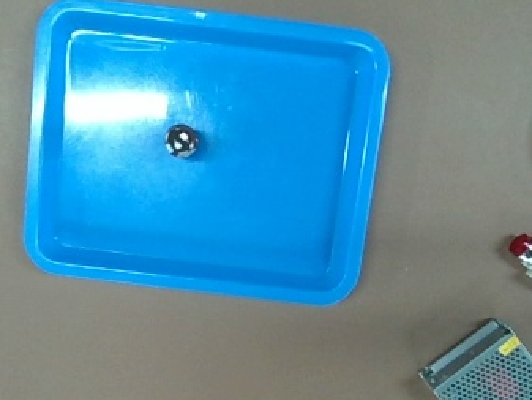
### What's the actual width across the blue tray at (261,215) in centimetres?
33.1 centimeters.

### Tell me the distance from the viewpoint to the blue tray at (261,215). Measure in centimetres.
62.4 centimeters.

